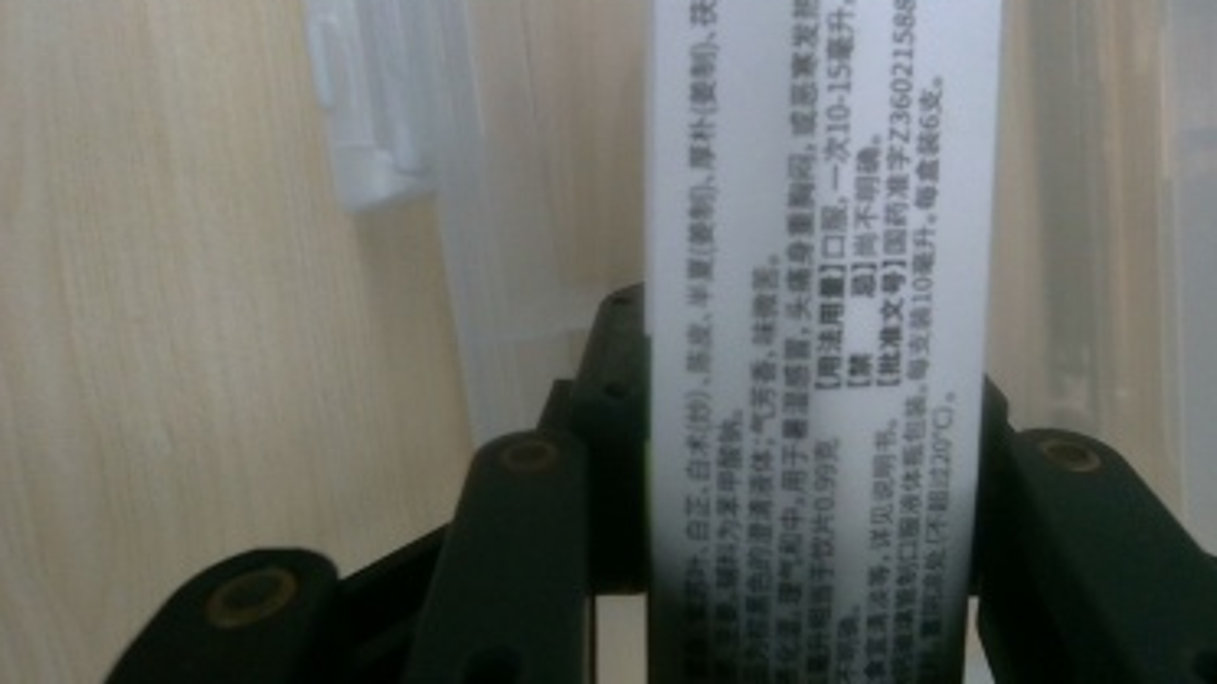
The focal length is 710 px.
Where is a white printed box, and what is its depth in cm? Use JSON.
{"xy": [816, 227], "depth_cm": 6.5}
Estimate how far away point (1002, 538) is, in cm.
7.3
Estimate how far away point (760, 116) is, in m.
0.064
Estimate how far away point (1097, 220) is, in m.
0.241
